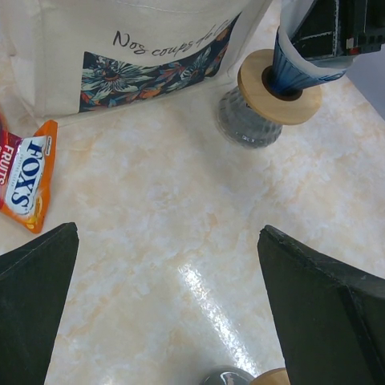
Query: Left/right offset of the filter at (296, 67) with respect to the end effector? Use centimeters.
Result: right 14
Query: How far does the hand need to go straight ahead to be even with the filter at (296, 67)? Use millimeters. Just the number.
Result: 251
